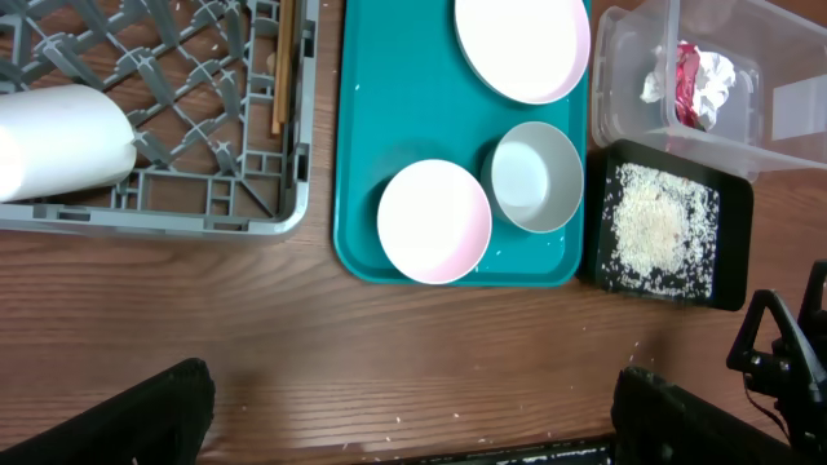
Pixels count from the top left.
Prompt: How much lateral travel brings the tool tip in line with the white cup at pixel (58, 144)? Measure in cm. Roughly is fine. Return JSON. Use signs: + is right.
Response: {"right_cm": -22}

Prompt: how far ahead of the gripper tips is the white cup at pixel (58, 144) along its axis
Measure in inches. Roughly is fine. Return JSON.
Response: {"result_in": 7}

